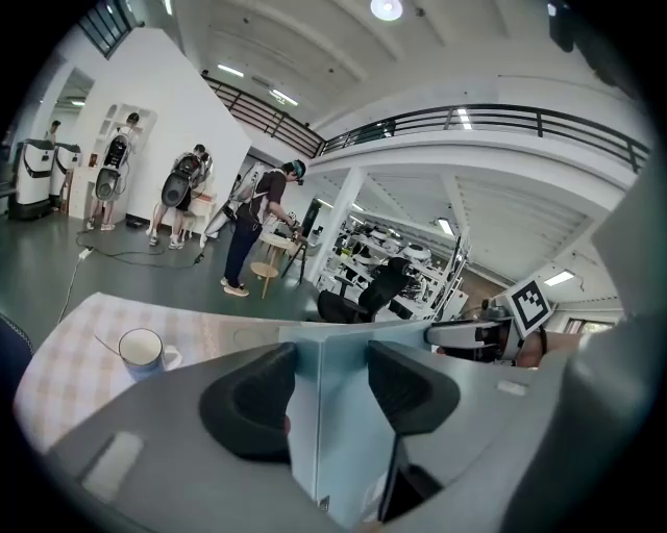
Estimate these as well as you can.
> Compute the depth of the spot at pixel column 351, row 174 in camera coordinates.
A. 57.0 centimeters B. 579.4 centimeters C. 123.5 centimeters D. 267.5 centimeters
D
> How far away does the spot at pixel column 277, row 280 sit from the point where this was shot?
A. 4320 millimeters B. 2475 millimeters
B
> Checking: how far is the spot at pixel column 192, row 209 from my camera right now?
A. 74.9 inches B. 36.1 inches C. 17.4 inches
A
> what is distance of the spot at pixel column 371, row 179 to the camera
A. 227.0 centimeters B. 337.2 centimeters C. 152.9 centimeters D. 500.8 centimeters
B
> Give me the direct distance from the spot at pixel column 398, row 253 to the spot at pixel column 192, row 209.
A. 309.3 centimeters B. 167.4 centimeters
A
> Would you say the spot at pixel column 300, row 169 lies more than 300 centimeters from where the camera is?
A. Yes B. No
B
